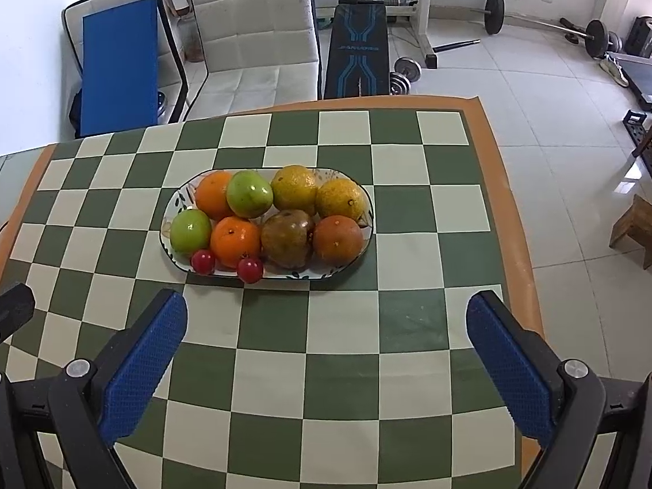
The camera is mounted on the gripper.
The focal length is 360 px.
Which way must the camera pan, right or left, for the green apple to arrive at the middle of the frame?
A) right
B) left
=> B
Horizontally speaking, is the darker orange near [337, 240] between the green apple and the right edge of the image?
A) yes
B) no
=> A
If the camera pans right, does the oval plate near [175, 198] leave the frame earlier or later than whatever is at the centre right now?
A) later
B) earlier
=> B
